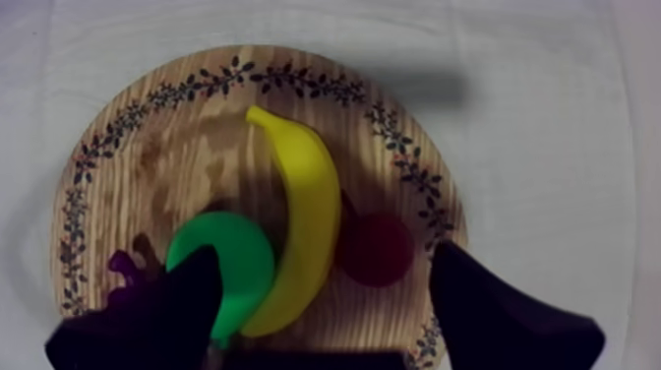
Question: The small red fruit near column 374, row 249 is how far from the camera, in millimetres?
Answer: The depth is 227 mm.

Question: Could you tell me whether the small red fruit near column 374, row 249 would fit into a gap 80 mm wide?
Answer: yes

